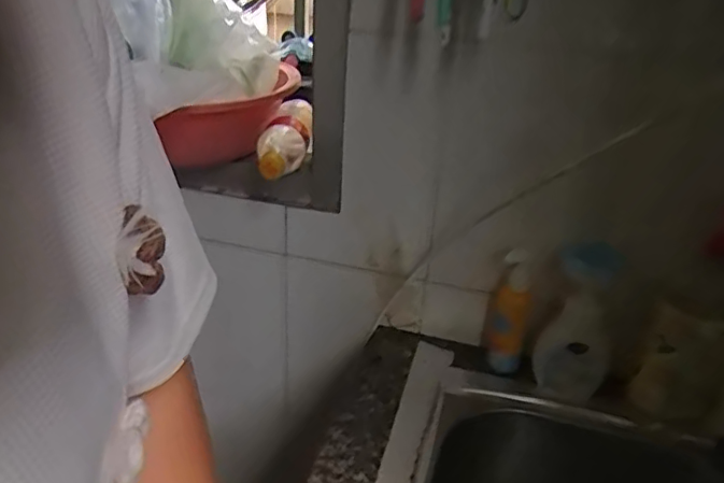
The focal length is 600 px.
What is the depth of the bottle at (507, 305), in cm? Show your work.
Opposite edges: (519, 250), (498, 374)
Actual span ~ 15.3 cm
Span in the image = sqrt((519 - 498)**2 + (374 - 250)**2) = 126 px
Depth = focal length * actual span / span in the image = 600 * 15.3 / 126 = 72.9 cm
